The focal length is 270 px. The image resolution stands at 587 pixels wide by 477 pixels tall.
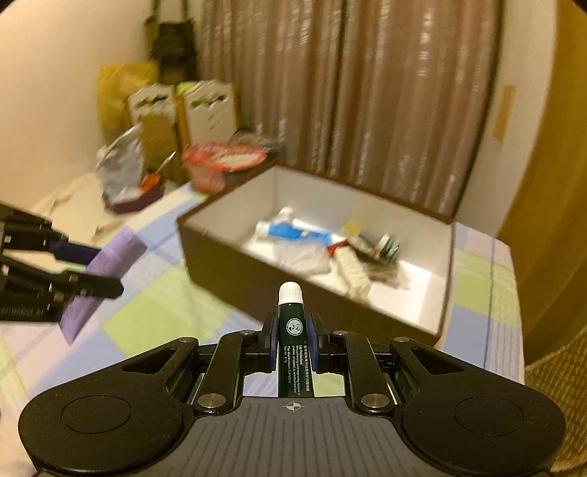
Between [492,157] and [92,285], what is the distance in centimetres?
116.1

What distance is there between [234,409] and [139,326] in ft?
1.168

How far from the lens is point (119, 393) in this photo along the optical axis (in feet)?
0.163

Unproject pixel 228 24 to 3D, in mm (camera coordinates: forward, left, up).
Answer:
(1433, 432, 1460)

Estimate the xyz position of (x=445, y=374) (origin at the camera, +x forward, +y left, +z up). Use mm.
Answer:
(60, -41, -36)

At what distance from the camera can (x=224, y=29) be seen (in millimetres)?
1476

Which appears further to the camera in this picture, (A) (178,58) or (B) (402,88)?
(A) (178,58)

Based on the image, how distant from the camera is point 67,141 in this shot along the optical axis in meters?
1.169

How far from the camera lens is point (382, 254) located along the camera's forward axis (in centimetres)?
44.6

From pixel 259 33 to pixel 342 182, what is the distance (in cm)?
148.9

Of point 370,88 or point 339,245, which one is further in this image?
point 370,88

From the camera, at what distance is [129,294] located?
376 mm

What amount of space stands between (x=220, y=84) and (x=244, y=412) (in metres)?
1.438

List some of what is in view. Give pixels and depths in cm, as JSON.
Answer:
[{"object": "tabletop", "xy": [156, 312], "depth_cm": 35.7}, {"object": "foil bag", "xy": [120, 164], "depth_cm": 106.9}, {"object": "slim dark green tube", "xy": [292, 342], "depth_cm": 11.1}, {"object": "purple tube", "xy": [104, 272], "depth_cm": 18.0}]

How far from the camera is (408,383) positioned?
0.213ft

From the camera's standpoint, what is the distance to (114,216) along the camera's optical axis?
3.348 ft

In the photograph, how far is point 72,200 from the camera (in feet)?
3.695

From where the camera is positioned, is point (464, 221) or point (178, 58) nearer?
point (464, 221)
